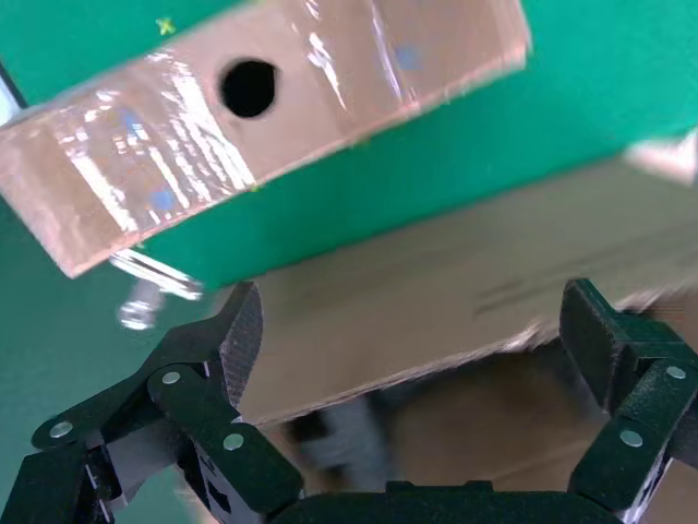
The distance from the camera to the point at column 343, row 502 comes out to 7.2 cm.
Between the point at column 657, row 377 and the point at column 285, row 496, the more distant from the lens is the point at column 657, row 377.
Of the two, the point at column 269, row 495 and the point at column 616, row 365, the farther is the point at column 616, row 365.
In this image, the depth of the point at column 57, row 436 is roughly 9.1 cm.
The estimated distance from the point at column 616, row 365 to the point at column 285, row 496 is 8.5 cm.
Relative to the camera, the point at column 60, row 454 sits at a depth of 8.5 cm.
